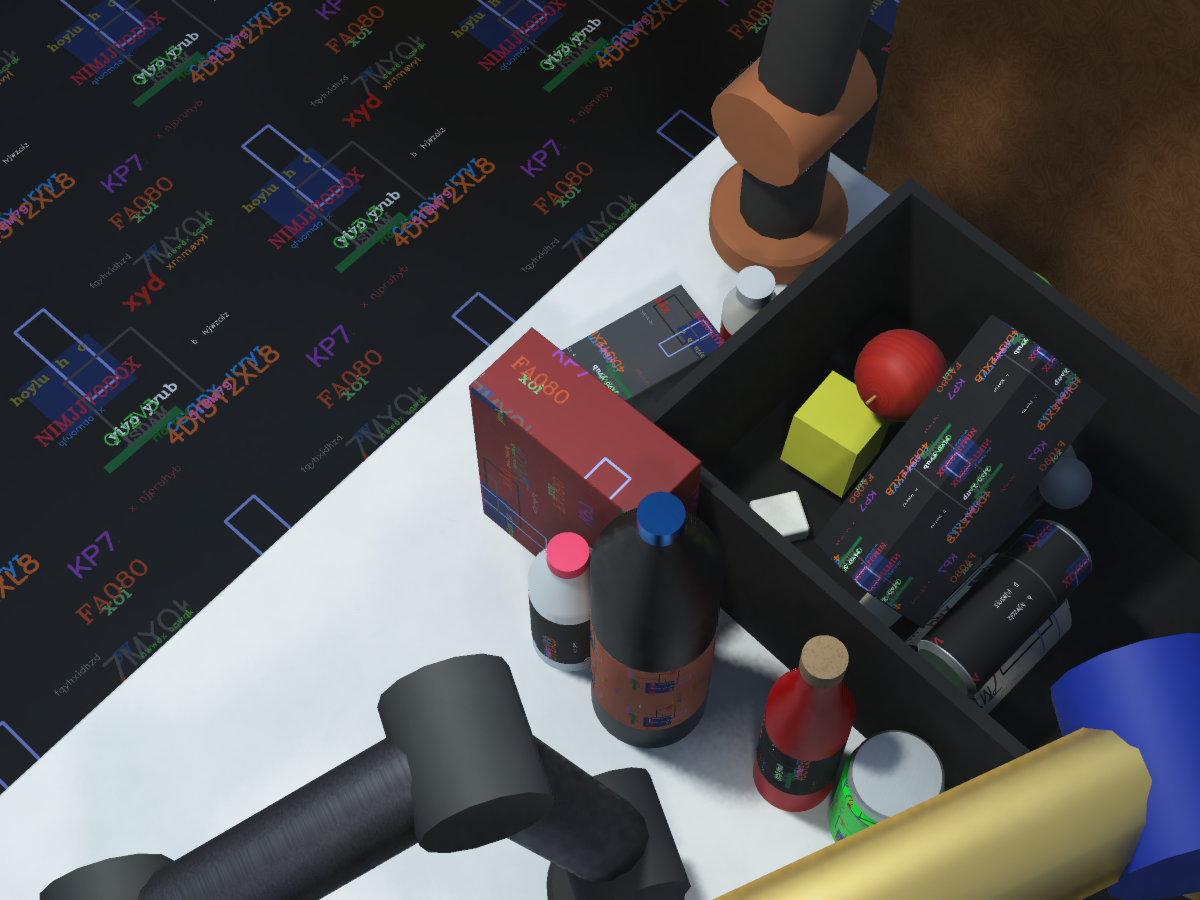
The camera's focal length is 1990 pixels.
camera-to-box at (566, 448) distance = 1.36 meters
camera range to the ball at (1066, 483) = 1.49 meters
the spot at (886, 852) or the spot at (561, 411) farther away = the spot at (561, 411)
the block at (834, 435) camera range = 1.51 meters
camera depth of the spot at (585, 692) = 1.50 meters
the bottle at (561, 602) depth estimate = 1.40 meters
